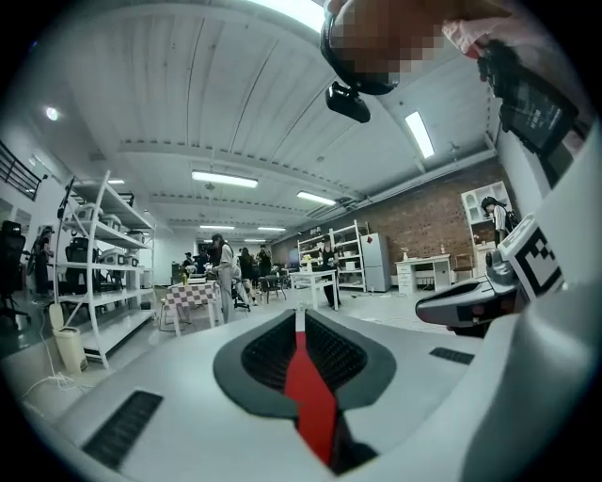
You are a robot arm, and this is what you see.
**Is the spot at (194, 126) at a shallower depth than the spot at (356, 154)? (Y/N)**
Y

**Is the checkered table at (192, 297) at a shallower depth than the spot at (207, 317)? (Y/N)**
Y

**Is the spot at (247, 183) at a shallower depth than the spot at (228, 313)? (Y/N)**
N

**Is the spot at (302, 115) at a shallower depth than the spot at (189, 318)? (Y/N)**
Y

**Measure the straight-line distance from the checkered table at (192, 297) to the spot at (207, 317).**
The distance is about 1.34 m.

